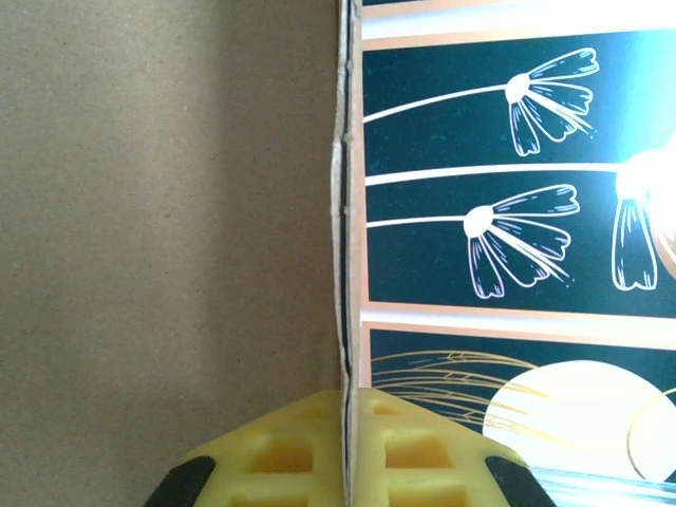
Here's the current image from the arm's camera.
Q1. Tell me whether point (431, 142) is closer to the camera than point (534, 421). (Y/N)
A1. Y

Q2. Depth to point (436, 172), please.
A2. Looks like 485 mm.

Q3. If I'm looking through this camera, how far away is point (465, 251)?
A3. Its depth is about 513 mm.

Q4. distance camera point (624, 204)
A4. It's 453 mm away.

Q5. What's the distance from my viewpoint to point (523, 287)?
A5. Roughly 513 mm.

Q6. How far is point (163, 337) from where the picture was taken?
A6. It's 103 mm away.

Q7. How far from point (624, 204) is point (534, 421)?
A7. It comes to 319 mm.

